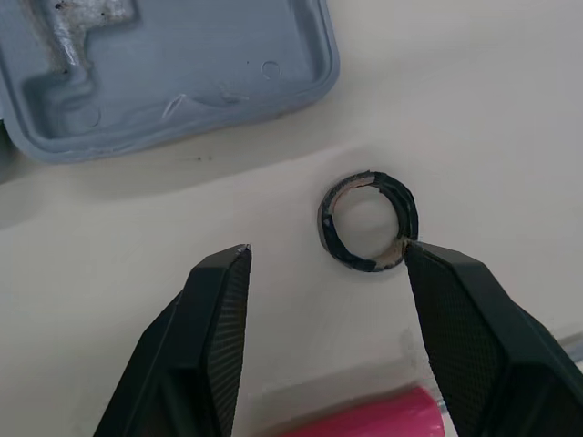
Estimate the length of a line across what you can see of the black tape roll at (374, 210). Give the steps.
Actual size ≈ 4.0 cm
Edge pixels: (341, 261), (395, 180)
Size in the image = √((395 − 341)² + (261 − 180)²) = 97 px
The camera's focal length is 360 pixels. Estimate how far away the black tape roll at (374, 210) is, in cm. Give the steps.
Distance from the camera = focal length × actual size / size in the image = 360 × 4.0 / 97 = 14.8 cm
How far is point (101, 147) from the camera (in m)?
0.124
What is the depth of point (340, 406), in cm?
13.9
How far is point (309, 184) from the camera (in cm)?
14.7
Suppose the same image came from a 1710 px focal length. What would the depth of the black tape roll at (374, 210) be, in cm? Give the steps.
Distance from the camera = focal length × actual size / size in the image = 1710 × 4.0 / 97 = 70.5 cm
